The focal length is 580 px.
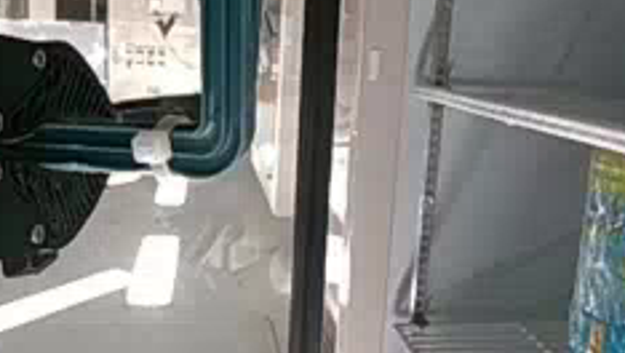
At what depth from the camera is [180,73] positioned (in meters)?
0.721

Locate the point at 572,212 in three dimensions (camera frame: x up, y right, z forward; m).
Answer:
(-0.044, 0.323, 0.735)

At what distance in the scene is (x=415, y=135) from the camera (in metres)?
0.674

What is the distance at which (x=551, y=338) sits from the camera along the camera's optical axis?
70.8cm

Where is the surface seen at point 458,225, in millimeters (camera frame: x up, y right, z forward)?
(-59, 174, 709)

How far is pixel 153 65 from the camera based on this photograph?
723mm

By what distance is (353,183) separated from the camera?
2.219ft

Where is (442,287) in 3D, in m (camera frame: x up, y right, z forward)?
(-0.135, 0.158, 0.724)

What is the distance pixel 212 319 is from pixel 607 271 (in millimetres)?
520

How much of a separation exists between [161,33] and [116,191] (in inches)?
8.39

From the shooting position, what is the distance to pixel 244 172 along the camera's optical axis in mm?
713

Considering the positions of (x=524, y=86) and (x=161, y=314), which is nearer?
(x=524, y=86)

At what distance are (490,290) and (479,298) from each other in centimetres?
1.7

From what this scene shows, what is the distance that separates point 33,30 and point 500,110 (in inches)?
23.96

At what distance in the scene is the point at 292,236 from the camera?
716mm

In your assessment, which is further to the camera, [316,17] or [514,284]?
[514,284]

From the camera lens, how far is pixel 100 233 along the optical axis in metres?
0.765

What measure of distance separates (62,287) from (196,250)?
0.207 m

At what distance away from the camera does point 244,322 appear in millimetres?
750

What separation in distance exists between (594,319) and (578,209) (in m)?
0.403

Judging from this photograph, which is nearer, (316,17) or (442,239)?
(316,17)
